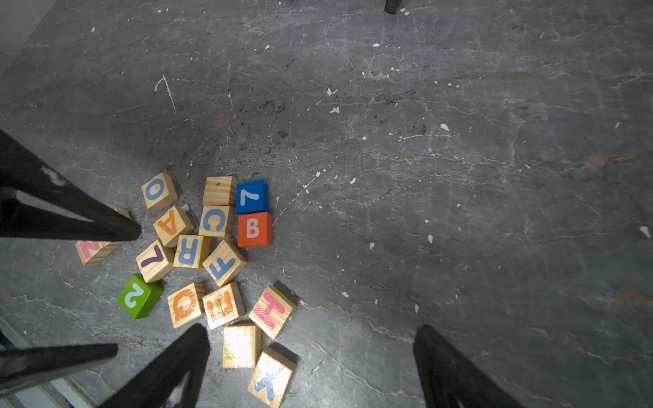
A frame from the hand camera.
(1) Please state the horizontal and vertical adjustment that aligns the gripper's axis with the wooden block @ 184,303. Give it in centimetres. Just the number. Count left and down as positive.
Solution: (12.3, 8.6)
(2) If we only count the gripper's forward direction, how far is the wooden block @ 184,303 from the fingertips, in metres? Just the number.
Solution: 0.090
